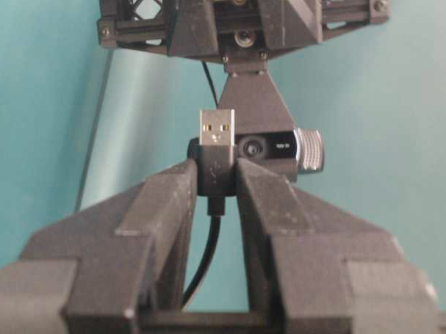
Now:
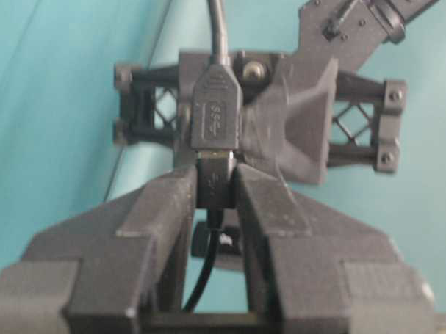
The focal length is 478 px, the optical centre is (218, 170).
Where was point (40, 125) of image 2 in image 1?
[6, 31]
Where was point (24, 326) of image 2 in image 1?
on the gripper
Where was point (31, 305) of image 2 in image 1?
on the gripper
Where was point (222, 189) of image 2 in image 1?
moved
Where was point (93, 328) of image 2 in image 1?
on the gripper
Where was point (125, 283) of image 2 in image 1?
on the gripper
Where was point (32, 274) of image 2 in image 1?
on the gripper
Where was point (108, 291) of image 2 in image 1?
on the gripper
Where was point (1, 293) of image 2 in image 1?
on the gripper
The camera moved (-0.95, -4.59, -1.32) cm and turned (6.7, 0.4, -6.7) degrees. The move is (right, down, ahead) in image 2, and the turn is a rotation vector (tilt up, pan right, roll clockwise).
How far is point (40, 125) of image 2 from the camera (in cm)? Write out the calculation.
Match in image 1: (6, 31)
Lens distortion: small
With the camera's turn undone = (6, 31) rotated by (-6.7, -0.4, 6.7) degrees = (22, 66)
Shift in y = 66 - 125 = -59 px
Pixels from centre = 66 - 170 = -104 px
Depth = (focal length × move down - pixels from centre × move ahead) / shift = (478 × (-4.59) - (-104) × (-1.32)) / (-59) = (-2194.02 - 137.28) / (-59) = -2331.3 / (-59) = 39.5 cm
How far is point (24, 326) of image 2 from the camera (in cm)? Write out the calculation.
Match in image 1: it moves with the camera, so can't triangulate
Depth by eye ≈ 6.5 cm
